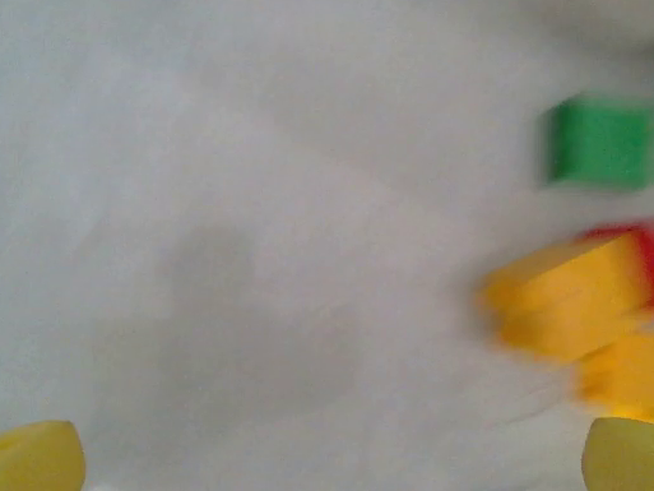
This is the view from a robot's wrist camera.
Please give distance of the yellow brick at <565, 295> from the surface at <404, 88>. Approx. 9.2 cm
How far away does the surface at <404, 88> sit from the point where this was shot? Approx. 18.6 cm
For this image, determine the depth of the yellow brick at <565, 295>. Approx. 16.3 cm
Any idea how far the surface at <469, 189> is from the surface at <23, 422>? Approx. 17.2 cm
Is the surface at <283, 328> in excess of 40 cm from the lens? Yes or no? No
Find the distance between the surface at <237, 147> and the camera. Approx. 17.2 cm
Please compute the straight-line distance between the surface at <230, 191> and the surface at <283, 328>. Approx. 5.0 cm
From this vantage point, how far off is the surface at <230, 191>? Approx. 17.1 cm
